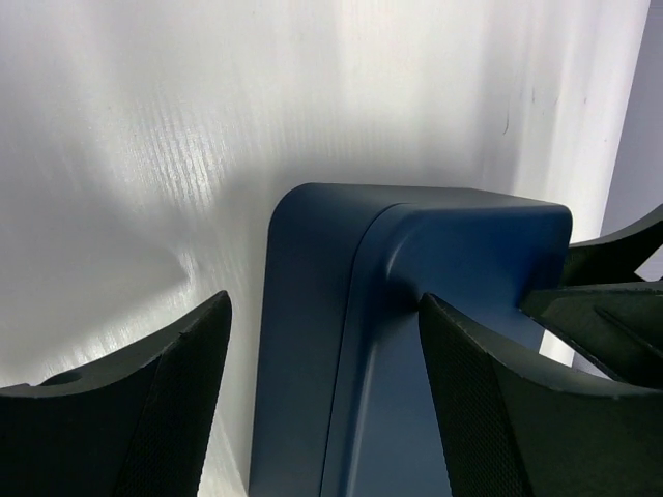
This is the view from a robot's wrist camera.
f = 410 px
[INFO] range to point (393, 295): 14.0 cm.
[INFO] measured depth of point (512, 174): 31.6 cm.
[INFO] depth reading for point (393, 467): 17.0 cm.
